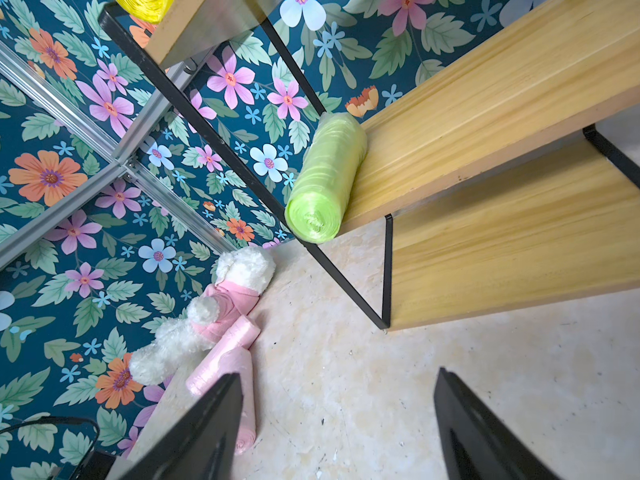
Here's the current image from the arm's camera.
distance camera the spot at x=221, y=355
Answer in inches. Digits only.
Answer: 18.5
What is the depth value of the spot at x=275, y=421 (inches)? Digits only.
Answer: 14.7
Estimate depth: the spot at x=553, y=407. Answer in inches. Digits only.
Answer: 8.1
How far off is the spot at x=110, y=85 from whoever took this picture (inches)? Digits only.
Answer: 22.5
